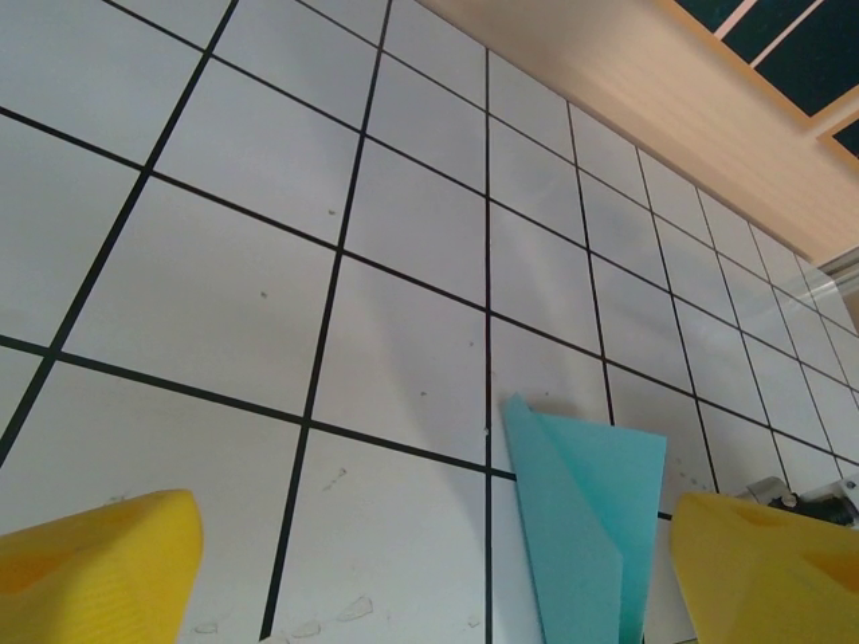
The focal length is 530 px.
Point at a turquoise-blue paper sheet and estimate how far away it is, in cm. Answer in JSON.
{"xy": [588, 476], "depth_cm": 25.4}
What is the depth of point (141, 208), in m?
0.24
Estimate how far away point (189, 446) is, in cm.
20.5
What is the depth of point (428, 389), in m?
0.28
